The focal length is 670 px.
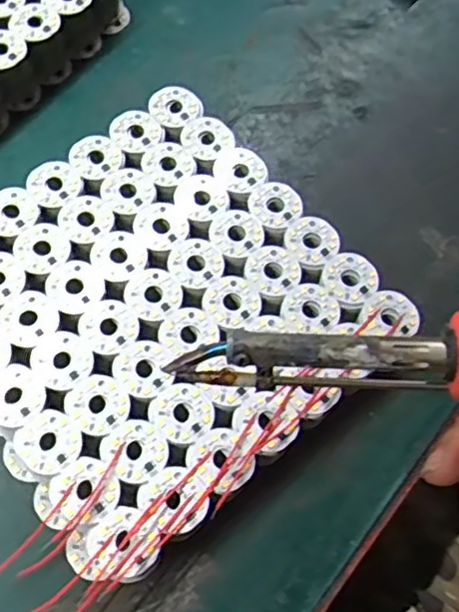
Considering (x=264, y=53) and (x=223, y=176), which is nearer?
(x=223, y=176)

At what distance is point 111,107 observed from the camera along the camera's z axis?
44.4 cm

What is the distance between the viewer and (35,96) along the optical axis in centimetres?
45.4

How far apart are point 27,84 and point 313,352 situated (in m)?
0.31

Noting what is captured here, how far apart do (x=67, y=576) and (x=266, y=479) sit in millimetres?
116

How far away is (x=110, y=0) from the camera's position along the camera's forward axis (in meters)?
0.48

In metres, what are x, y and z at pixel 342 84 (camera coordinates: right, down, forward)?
(0.078, -0.154, 0.481)

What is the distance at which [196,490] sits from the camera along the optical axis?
323 mm

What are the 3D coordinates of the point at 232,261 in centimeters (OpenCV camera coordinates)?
(0.2, -2.5, 38.3)

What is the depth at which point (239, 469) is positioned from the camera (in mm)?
328

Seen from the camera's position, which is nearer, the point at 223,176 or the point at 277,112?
the point at 223,176

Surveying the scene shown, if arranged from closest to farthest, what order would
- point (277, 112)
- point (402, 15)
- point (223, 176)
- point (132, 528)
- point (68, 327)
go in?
point (132, 528)
point (68, 327)
point (223, 176)
point (277, 112)
point (402, 15)

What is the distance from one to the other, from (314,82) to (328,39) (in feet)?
0.15

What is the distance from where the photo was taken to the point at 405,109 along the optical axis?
18.85 inches

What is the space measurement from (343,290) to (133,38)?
248mm

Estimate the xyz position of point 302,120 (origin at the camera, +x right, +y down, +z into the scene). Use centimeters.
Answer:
(4.9, -12.7, 46.7)

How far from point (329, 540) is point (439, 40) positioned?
1.208ft

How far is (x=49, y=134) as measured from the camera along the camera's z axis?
17.14 inches

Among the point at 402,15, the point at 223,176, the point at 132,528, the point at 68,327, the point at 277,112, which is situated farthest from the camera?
the point at 402,15

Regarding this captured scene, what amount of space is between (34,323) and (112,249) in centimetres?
6.2

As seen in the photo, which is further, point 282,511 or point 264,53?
point 264,53

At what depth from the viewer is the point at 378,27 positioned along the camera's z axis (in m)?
0.51

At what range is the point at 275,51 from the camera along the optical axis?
491 millimetres
